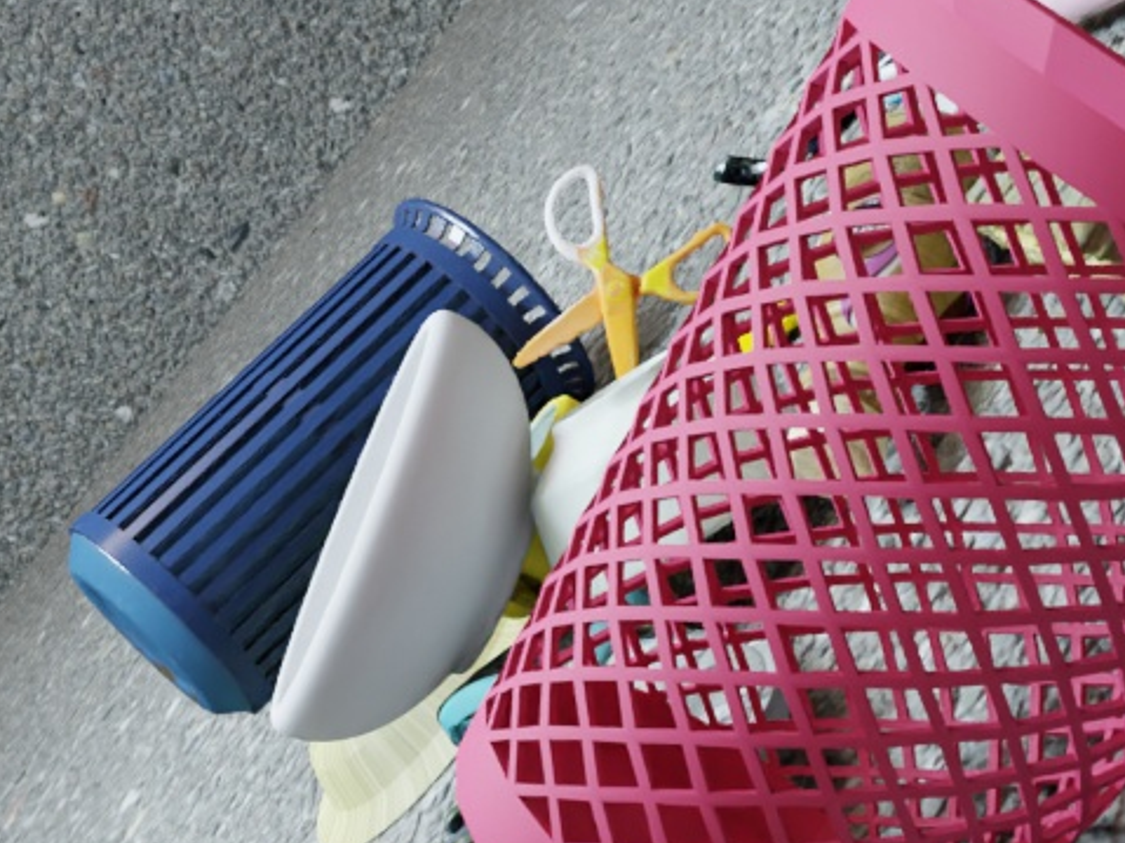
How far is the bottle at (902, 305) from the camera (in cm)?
76.4
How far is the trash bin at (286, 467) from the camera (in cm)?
107.3
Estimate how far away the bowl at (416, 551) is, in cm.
84.6
